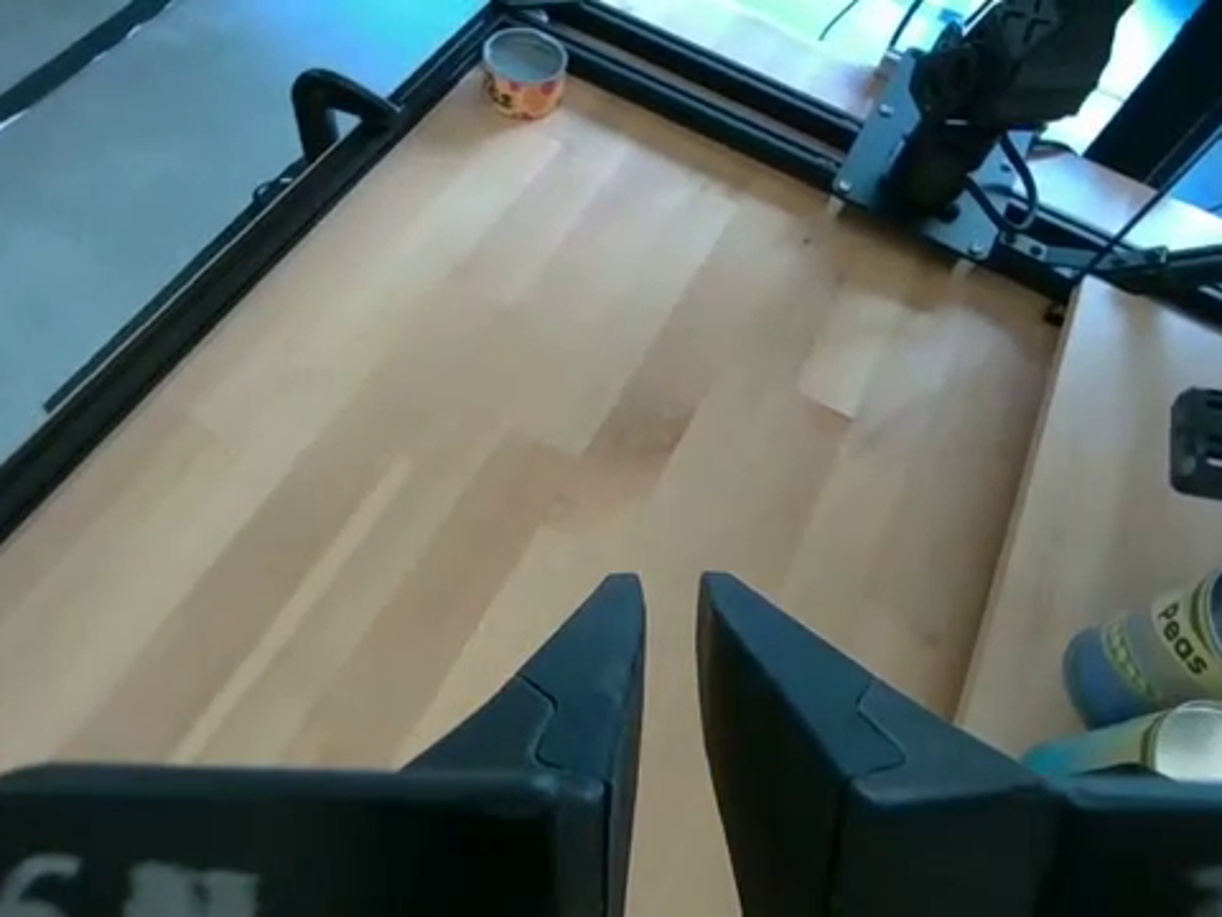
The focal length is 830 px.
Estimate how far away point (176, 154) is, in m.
1.706
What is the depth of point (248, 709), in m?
0.415
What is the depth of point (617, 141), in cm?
64.5
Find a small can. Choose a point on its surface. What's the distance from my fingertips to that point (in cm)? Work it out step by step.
Where the fingertips would meet: pixel (664, 611), depth ~ 11.0 cm
Small can: pixel (525, 59), depth ~ 63.8 cm
Forward = object depth - fingertip depth = 63.8 - 11.0 = 52.8 cm
Right of the fingertips ~ -5.9 cm
Down from the fingertips ~ -33.6 cm
Distance = sqrt(forward**2 + right**2 + down**2) = sqrt(52.8**2 + (-5.9)**2 + (-33.6)**2) = 62.9 cm
